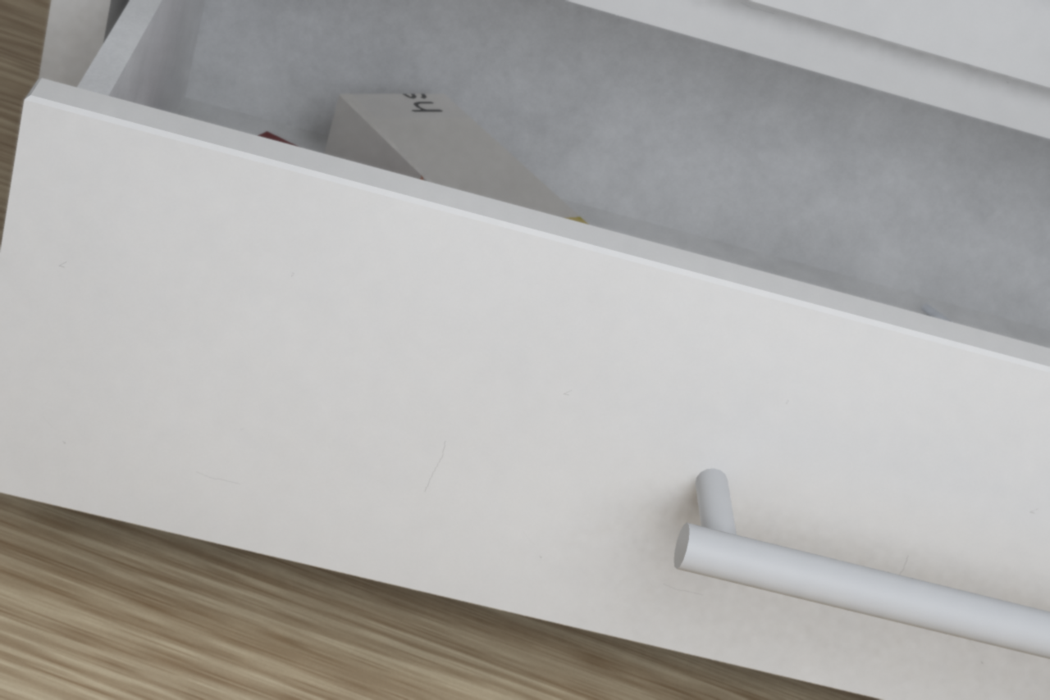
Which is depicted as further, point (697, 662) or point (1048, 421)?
point (697, 662)

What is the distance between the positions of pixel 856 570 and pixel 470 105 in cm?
30.2

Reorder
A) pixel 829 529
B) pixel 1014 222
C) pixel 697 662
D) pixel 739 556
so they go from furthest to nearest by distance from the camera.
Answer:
pixel 1014 222, pixel 697 662, pixel 829 529, pixel 739 556

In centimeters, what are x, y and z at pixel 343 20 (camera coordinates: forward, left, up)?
(63.6, 6.6, 12.0)

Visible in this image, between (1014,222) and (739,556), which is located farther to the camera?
(1014,222)

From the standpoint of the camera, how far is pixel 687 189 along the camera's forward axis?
670mm

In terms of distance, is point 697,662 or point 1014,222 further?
point 1014,222

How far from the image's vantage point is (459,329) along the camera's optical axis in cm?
40.8

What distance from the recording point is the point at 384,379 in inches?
16.34

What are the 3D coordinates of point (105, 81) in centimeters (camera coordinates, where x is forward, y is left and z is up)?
(44.3, 10.7, 6.8)

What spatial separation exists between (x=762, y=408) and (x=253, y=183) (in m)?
0.13

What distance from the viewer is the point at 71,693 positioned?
0.41 meters

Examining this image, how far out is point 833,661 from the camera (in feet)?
1.50

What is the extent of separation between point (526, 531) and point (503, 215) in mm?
87

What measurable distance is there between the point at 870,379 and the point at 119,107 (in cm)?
18.5

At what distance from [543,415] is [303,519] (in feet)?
0.22

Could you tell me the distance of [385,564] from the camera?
443 millimetres

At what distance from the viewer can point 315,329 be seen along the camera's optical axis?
1.339 ft

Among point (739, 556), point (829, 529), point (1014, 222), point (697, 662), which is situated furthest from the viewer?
point (1014, 222)

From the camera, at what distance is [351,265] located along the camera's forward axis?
0.40 metres

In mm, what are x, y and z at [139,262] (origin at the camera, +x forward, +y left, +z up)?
(399, 88, 20)

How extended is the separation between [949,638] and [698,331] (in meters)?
0.12

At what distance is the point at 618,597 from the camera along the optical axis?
44.8cm
